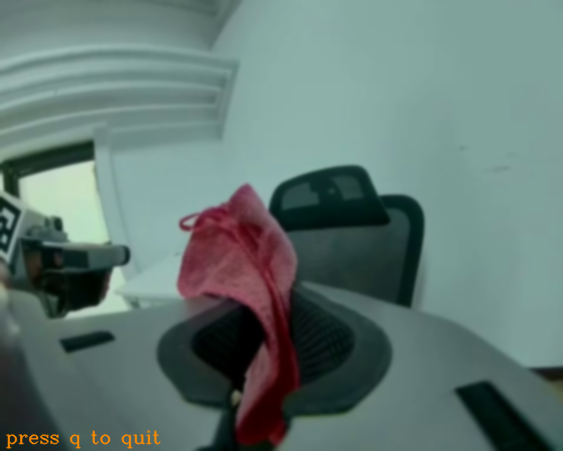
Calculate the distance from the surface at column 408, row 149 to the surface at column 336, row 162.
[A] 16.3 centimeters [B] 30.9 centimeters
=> [B]
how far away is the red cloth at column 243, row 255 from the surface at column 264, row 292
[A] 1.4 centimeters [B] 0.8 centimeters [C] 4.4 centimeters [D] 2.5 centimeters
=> [D]
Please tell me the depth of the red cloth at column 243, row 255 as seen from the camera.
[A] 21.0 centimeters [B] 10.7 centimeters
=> [B]
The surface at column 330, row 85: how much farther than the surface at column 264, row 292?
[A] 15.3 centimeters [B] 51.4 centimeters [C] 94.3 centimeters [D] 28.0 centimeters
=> [B]
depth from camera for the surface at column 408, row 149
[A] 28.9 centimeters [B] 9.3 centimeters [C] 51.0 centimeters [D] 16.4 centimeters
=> [C]
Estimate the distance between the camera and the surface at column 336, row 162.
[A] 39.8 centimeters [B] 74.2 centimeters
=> [B]
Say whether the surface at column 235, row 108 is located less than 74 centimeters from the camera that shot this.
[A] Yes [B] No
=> [B]
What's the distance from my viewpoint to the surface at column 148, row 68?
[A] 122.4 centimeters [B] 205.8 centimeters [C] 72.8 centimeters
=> [C]
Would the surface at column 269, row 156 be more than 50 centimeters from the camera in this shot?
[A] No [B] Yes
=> [B]
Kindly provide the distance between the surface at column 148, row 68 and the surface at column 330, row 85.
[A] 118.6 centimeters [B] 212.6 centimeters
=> [A]
